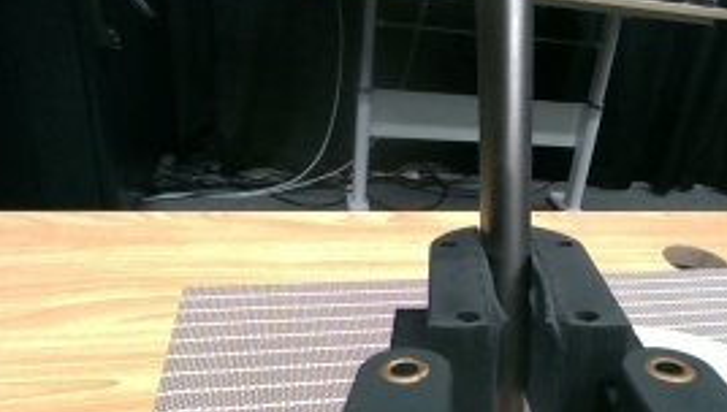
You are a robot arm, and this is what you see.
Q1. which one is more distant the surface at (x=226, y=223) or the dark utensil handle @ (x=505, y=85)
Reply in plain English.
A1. The farther one is the surface at (x=226, y=223).

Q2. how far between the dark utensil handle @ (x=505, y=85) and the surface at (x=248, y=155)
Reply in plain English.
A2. Straight line: 1.97 m.

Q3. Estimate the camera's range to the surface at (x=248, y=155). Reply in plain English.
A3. It's about 2.02 m away.

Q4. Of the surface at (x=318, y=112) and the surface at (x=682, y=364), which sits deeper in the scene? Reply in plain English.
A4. The surface at (x=318, y=112) lies farther out.

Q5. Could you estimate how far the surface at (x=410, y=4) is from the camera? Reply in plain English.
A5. 1.81 m.

